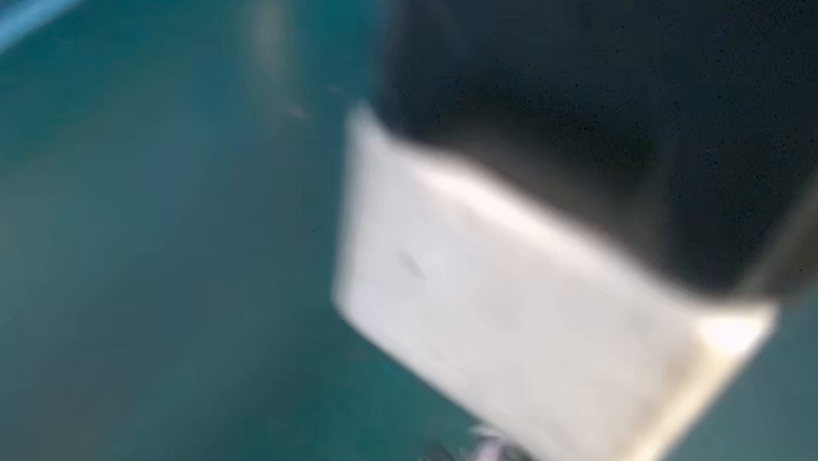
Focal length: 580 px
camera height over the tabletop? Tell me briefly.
The camera is at 29.6 cm.
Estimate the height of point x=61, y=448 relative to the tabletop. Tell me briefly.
Its height is 0.0 cm.
